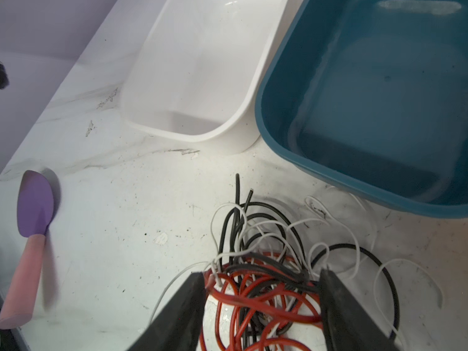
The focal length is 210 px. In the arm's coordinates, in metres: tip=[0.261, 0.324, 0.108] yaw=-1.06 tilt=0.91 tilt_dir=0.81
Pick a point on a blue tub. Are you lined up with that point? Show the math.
Blue tub: pixel (408, 102)
Spot straight below the gripper: (283, 272)
Error right in the picture ~ 0.112 m
Error up in the picture ~ 0.128 m
Picture right, in the arm's axes = (cos(yaw), sin(yaw)) = (cos(-1.06), sin(-1.06)) = (0.489, -0.872)
Picture up, in the arm's axes = (-sin(yaw), cos(yaw)) = (0.872, 0.489)
Move = error right * picture right + error up * picture up = 0.112 * (0.489, -0.872) + 0.128 * (0.872, 0.489) = (0.166, -0.035) m
Target = tip + move = (0.261, 0.324) + (0.166, -0.035) = (0.427, 0.289) m
Length of the move = sqrt(0.166**2 + (-0.035)**2) = 0.170 m
Lined up (within 0.02 m)? 0.170 >= 0.02, so no
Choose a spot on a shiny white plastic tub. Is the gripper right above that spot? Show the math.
Shiny white plastic tub: pixel (220, 27)
Spot straight below the gripper: (283, 272)
Error right in the picture ~ -0.086 m
Error up in the picture ~ 0.296 m
Picture right, in the arm's axes = (cos(yaw), sin(yaw)) = (cos(-1.06), sin(-1.06)) = (0.489, -0.872)
Picture up, in the arm's axes = (-sin(yaw), cos(yaw)) = (0.872, 0.489)
Move = error right * picture right + error up * picture up = -0.086 * (0.489, -0.872) + 0.296 * (0.872, 0.489) = (0.216, 0.220) m
Target = tip + move = (0.261, 0.324) + (0.216, 0.220) = (0.477, 0.544) m
Length of the move = sqrt(0.216**2 + 0.220**2) = 0.308 m
Lined up (within 0.02 m)? 0.308 >= 0.02, so no
